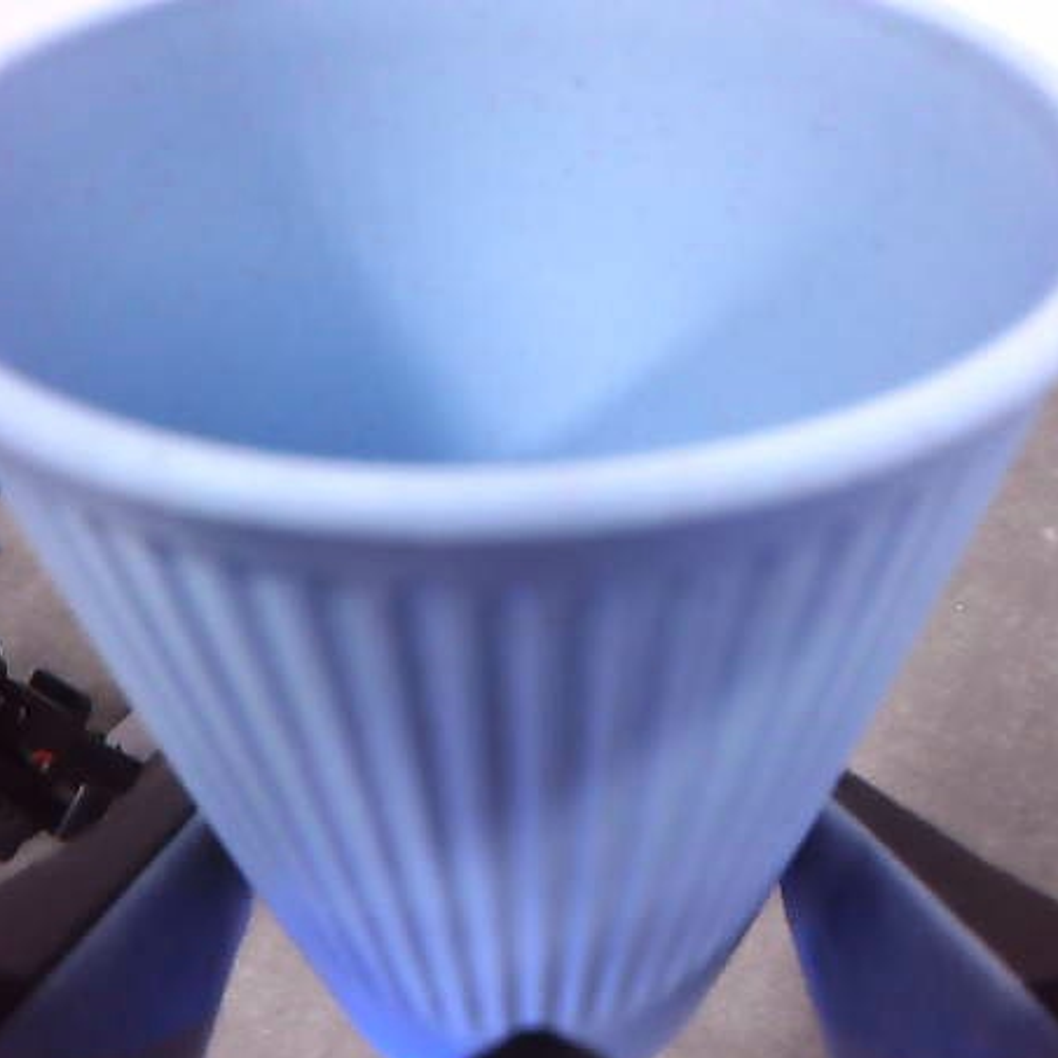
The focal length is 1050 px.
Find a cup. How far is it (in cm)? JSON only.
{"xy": [497, 403], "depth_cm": 12.0}
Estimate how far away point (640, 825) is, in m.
0.07
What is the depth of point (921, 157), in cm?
8.1
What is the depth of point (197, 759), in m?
0.07
